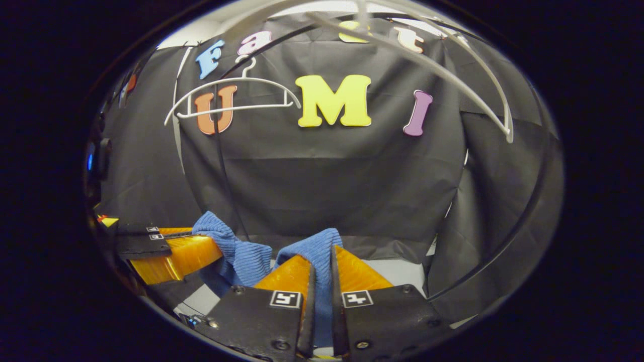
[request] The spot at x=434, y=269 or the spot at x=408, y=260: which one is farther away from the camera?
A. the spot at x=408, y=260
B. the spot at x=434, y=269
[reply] A
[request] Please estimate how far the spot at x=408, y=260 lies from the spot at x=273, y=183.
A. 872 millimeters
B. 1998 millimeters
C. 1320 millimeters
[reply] C
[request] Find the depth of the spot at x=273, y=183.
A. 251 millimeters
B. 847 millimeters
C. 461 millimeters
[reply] B
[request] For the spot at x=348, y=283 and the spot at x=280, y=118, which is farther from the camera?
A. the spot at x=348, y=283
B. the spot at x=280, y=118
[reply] B
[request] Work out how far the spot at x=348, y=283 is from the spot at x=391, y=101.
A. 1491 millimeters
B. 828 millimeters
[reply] B
